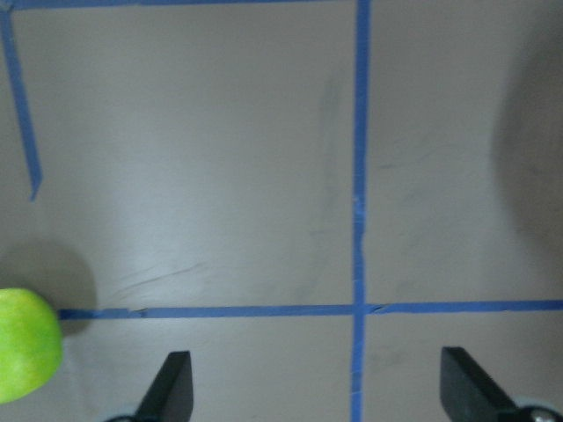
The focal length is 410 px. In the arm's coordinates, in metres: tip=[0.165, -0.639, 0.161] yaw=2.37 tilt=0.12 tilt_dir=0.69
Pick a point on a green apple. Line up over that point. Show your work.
Green apple: pixel (30, 329)
Where the gripper would land: (301, 238)
Error right in the image ≈ -0.195 m
Error up in the image ≈ -0.050 m
Image right, in the arm's axes = (cos(yaw), sin(yaw)) = (cos(2.37), sin(2.37)) = (-0.717, 0.697)
Image up, in the arm's axes = (-sin(yaw), cos(yaw)) = (-0.697, -0.717)
Move = error right × image right + error up × image up = -0.195 × (-0.717, 0.697) + (-0.050) × (-0.697, -0.717) = (0.175, -0.100) m
Target = tip + move = (0.165, -0.639) + (0.175, -0.100) = (0.340, -0.739) m
Distance to move = √(0.175² + (-0.100)²) = 0.202 m
Lined up already (within 0.02 m)? 0.202 ≥ 0.02, so no
